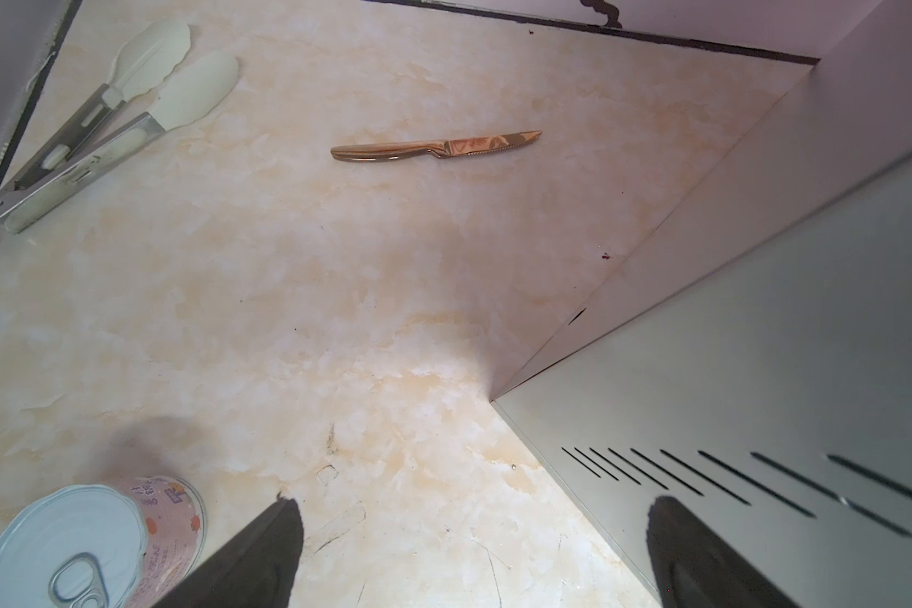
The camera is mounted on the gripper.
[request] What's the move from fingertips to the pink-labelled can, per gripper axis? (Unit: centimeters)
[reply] 19.9 centimetres to the left, 11.1 centimetres down and 6.0 centimetres forward.
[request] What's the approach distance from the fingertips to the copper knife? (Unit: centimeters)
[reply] About 33.8 centimetres.
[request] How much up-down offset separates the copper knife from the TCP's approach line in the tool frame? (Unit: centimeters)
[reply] 5.9 centimetres up.
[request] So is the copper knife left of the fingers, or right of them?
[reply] Left.
